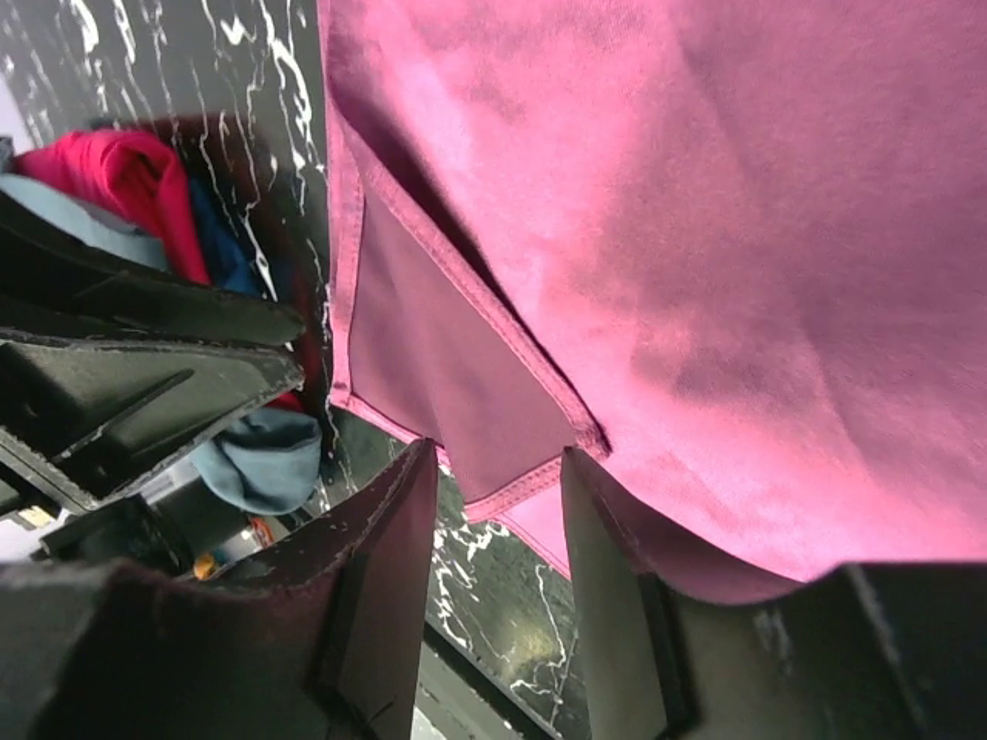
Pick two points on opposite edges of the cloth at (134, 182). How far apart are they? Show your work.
Real size ≈ 4.1 cm
Endpoints: (116, 213), (161, 141)
Size in the image = sqrt((161 - 116)^2 + (213 - 141)^2) = 85 px
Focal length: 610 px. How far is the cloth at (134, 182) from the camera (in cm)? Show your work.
Depth = focal length * real size / size in the image = 610 * 4.1 / 85 = 29.4 cm
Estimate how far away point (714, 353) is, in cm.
14.1
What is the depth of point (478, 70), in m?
0.150
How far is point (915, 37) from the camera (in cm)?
9.1
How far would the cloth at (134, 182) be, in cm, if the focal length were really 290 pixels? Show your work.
Depth = focal length * real size / size in the image = 290 * 4.1 / 85 = 14.0 cm
